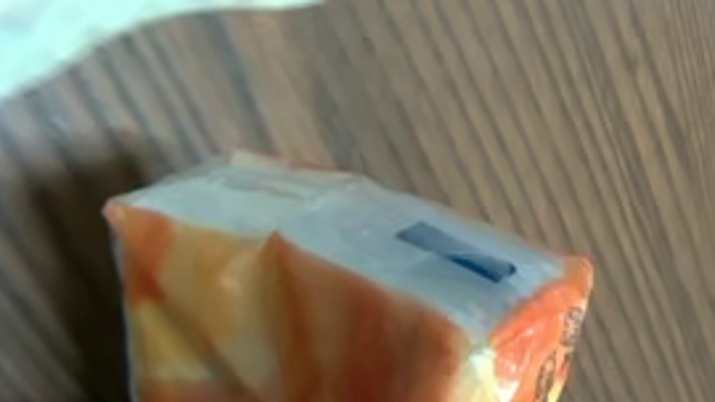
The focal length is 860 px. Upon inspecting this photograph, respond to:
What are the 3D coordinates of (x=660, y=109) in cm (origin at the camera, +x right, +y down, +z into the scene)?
(8.7, -2.6, 23.9)

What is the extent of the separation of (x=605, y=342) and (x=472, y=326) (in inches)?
6.10

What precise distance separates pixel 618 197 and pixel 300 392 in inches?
5.98

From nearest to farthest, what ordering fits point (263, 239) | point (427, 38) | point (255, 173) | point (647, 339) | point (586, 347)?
point (263, 239) → point (255, 173) → point (427, 38) → point (586, 347) → point (647, 339)

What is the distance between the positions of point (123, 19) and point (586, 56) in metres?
0.127

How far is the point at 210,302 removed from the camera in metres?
0.100

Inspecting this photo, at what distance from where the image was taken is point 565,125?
0.669 feet

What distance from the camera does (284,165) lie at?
0.124m

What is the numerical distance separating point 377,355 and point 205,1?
0.193ft

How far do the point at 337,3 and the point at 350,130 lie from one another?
0.022 m

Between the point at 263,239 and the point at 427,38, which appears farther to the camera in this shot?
the point at 427,38

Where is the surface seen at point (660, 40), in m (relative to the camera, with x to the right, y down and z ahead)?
(0.085, -0.045, 0.237)

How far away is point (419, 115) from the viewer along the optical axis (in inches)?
6.58

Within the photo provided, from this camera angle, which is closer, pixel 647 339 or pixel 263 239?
pixel 263 239

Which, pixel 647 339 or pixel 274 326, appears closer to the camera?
pixel 274 326

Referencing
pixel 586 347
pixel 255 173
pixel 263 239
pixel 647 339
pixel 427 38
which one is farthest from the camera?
pixel 647 339

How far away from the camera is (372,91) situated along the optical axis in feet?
0.518

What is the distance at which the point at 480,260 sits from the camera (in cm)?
10.1

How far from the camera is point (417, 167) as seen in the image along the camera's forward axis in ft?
0.550

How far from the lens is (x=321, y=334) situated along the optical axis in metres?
0.095

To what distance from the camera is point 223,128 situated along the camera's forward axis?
0.135 metres

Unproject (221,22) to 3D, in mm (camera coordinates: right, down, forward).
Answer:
(-20, -27, 134)

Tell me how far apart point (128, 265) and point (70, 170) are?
0.022 metres
